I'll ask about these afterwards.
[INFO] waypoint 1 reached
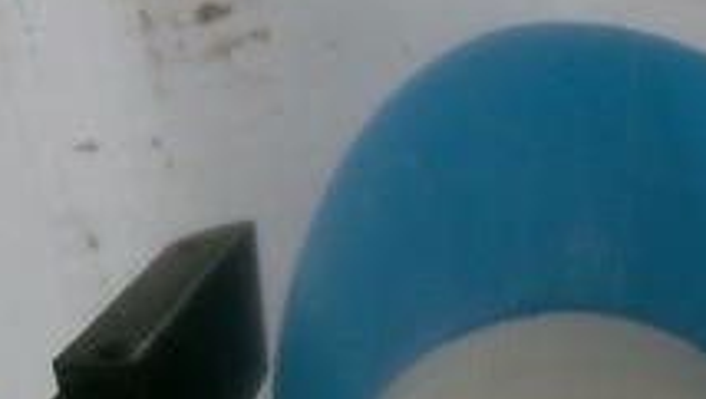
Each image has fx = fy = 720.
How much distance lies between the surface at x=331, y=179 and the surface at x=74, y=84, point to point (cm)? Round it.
9 centimetres
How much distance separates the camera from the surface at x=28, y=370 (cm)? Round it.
26 centimetres
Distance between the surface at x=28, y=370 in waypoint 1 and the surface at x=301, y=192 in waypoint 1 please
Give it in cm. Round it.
12 centimetres
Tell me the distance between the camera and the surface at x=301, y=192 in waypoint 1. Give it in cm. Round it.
23 centimetres
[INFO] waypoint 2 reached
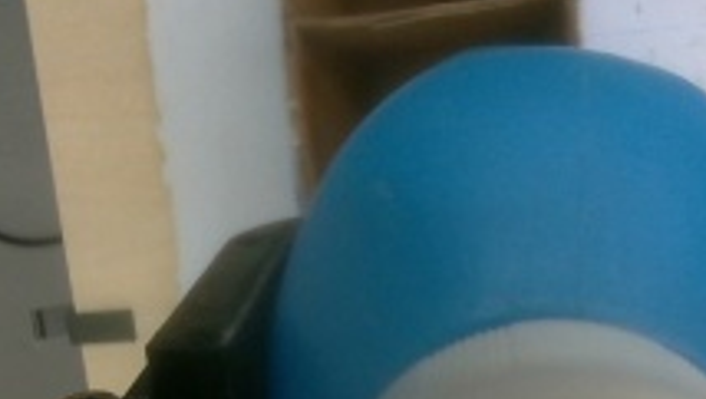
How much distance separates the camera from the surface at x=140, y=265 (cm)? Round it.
47 centimetres
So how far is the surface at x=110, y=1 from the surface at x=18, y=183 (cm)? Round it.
87 centimetres
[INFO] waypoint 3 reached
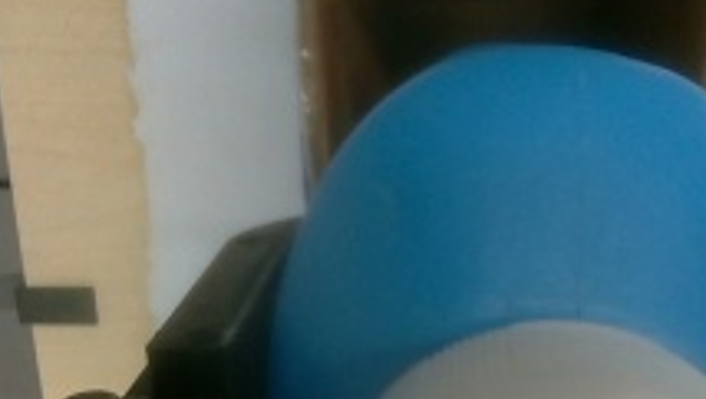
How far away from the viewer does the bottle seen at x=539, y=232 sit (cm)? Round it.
7 centimetres
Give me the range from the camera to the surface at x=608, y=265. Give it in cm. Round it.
7 centimetres
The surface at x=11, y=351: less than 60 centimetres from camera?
no
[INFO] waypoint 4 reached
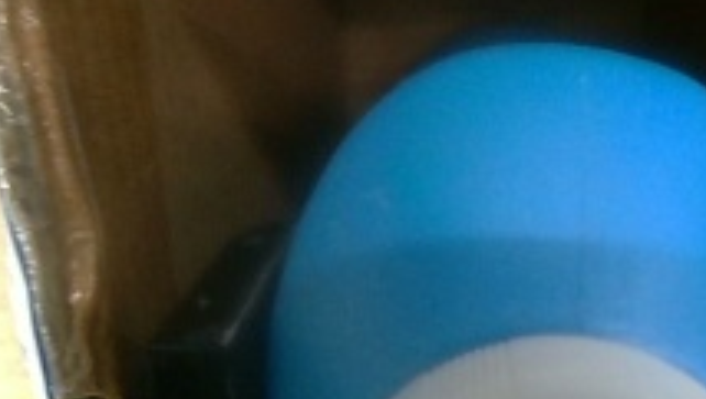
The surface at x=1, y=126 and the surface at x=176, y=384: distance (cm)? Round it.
3 centimetres
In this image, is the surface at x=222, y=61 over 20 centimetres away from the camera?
no
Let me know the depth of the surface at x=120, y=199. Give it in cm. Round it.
9 centimetres
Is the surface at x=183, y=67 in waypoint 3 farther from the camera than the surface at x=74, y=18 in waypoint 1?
yes
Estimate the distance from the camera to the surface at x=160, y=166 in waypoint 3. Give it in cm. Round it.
37 centimetres
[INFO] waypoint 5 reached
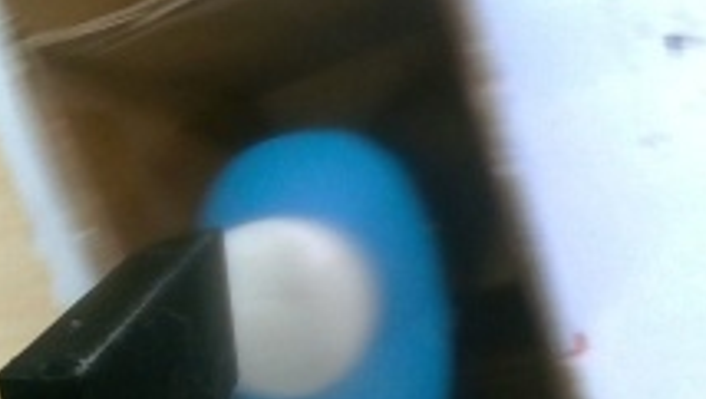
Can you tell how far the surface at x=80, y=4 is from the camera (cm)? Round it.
20 centimetres
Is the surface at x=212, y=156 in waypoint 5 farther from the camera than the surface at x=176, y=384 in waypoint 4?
yes
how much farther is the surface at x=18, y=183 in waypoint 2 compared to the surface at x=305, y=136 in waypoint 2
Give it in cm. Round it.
97 centimetres
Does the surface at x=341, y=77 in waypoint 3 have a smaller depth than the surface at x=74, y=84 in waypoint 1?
yes
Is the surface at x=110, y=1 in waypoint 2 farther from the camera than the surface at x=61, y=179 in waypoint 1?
yes
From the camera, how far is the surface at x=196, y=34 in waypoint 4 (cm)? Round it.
11 centimetres
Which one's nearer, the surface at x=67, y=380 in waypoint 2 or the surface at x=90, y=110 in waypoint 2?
the surface at x=90, y=110 in waypoint 2
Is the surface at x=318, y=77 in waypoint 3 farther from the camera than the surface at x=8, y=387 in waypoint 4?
no
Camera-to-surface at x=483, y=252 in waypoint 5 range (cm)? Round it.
31 centimetres
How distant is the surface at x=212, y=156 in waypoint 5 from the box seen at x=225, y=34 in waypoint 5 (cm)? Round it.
6 centimetres
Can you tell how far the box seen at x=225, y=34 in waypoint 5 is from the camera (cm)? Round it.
20 centimetres
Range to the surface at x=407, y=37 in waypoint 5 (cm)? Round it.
31 centimetres
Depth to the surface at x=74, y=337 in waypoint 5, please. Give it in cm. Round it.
8 centimetres
